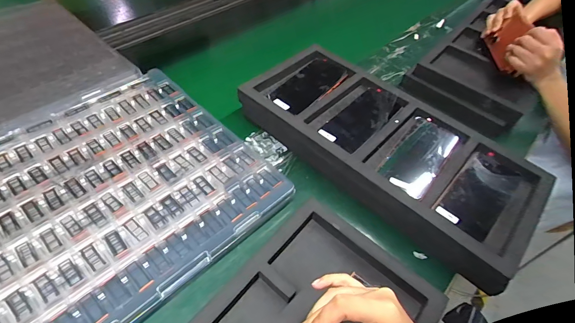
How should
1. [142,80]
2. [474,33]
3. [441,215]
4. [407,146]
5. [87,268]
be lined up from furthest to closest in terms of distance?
[474,33], [142,80], [407,146], [441,215], [87,268]

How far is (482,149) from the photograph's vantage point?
21.35 inches

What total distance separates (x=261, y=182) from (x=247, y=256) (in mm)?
115

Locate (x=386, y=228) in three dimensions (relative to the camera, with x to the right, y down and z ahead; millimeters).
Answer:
(151, 102, 502)

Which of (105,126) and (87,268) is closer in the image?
(87,268)

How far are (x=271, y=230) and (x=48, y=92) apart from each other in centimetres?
46.0

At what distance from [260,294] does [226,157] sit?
218mm

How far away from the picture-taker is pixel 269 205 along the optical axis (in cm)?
47.9

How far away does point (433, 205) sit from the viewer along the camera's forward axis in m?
0.47

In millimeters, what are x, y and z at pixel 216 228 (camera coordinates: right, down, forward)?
(-97, 92, 449)

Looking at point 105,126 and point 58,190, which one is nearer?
point 58,190

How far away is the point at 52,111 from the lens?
0.56 meters

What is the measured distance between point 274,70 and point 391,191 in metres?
0.34

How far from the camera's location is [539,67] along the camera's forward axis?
58.8cm

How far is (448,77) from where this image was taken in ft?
2.14

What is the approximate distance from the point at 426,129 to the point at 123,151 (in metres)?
0.50

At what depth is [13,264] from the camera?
396 mm

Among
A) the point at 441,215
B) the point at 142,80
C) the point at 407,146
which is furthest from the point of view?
the point at 142,80

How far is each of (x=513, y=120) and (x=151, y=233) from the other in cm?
64.8

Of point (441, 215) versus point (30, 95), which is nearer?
point (441, 215)

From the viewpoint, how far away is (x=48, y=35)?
665 mm

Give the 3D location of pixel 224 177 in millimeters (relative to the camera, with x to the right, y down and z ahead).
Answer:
(-98, 25, 506)

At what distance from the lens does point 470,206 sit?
0.48m
